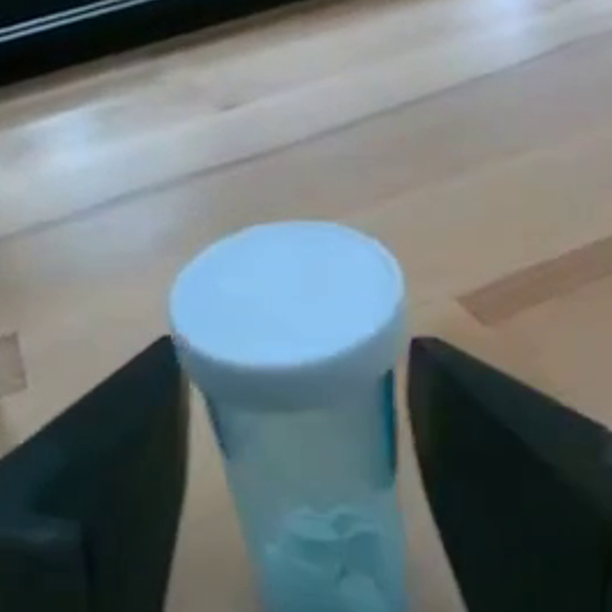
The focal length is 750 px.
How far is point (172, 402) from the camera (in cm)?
8.6
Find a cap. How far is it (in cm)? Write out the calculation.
Position in the image: (289, 296)
Endpoints: (172, 315), (402, 315)
Size in the image = 402 - 172 = 230 px
Physical size ≈ 2.5 cm
Depth = focal length × physical size / size in the image = 750 × 2.5 / 230 = 8.2 cm
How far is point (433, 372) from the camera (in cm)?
9.3
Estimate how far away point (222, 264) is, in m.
0.091
